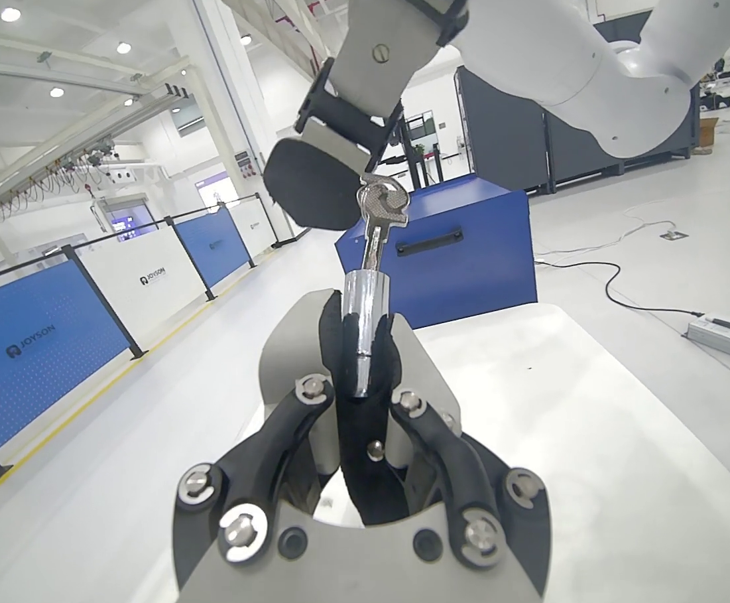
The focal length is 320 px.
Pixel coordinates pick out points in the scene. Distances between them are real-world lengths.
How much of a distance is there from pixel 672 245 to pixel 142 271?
4.648 metres

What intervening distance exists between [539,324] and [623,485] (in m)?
0.327

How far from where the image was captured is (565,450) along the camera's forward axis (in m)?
0.335

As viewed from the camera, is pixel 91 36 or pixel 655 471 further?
pixel 91 36

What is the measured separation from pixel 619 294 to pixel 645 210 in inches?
59.17

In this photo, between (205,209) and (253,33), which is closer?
(205,209)

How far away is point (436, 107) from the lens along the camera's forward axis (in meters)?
5.443

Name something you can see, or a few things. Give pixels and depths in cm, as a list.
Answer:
- key (380,213): 14.3 cm
- lock (366,308): 12.3 cm

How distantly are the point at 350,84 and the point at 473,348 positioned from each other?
48.6 centimetres

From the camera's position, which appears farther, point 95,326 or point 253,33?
point 253,33

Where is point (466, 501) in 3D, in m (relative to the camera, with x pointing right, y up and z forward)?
(0.021, -0.042, 0.063)

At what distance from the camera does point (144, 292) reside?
340.3 cm

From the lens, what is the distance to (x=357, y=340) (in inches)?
4.64

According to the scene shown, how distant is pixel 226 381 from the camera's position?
2.058 meters

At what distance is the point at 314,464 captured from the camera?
3.34 inches

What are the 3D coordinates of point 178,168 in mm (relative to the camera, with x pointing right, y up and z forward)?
(-3500, 2495, 5937)

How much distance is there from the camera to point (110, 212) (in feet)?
16.327

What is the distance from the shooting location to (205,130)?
5.733 meters
